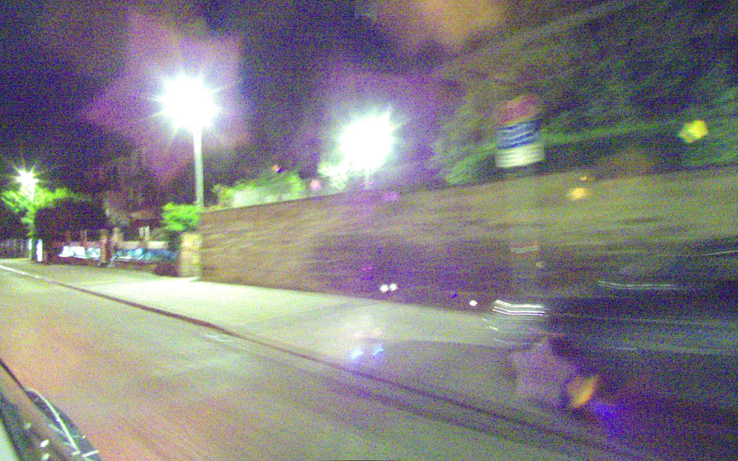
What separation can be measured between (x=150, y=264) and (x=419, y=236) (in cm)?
1366

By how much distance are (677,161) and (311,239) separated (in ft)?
25.8

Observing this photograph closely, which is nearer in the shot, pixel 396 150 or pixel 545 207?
pixel 545 207

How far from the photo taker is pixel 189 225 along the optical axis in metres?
14.6

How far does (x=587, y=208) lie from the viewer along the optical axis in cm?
646

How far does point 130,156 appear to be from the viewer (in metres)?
35.8

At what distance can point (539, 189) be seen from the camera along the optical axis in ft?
22.6

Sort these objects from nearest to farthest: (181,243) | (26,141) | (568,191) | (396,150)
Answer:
(568,191)
(181,243)
(396,150)
(26,141)

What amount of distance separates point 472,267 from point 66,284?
13.1 m

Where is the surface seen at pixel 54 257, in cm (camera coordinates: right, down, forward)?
(-2093, 190, 2601)

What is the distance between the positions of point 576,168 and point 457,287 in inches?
118

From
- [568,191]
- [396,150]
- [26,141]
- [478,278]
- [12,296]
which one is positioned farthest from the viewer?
[26,141]

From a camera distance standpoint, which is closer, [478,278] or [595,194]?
[595,194]

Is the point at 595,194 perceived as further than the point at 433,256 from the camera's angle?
No

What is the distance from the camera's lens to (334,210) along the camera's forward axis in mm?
9758

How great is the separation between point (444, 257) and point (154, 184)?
84.4 feet

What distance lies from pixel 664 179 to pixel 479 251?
3.06 m

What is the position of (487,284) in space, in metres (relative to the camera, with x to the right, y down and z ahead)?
(2.37, 1.01, 7.30)

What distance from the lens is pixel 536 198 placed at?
6.92 m

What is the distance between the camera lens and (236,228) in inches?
469

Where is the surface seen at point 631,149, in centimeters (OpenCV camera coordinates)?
(506, -146, 722)

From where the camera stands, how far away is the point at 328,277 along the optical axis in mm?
9752

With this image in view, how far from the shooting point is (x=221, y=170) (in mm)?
26429
